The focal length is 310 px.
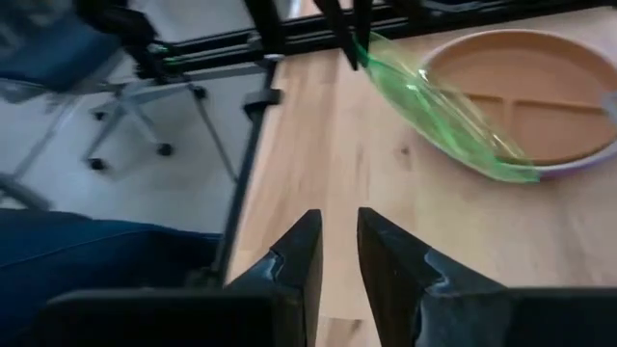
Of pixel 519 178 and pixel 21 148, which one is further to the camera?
pixel 21 148

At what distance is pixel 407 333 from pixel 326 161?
0.30m

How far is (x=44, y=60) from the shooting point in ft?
3.80

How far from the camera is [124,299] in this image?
34 millimetres

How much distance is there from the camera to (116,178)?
155.1cm

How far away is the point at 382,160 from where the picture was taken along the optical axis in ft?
1.15

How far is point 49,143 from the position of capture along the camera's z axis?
1.90 m

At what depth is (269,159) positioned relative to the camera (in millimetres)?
393

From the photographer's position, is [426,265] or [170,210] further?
[170,210]

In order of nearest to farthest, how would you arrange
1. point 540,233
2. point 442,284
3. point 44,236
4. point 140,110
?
point 442,284 < point 540,233 < point 44,236 < point 140,110

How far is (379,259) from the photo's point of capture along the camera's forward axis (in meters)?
0.08

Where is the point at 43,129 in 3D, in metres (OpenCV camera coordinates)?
(-1.713, -0.281, 2.011)

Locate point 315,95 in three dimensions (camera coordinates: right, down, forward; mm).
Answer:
(10, -108, 440)

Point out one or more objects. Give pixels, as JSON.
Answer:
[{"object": "green plate", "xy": [435, 96]}]

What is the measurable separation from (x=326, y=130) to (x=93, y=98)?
7.373 feet

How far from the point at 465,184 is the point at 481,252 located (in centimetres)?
6.9

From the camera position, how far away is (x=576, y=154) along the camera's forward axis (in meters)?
0.27

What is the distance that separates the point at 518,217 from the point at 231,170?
123.4 cm
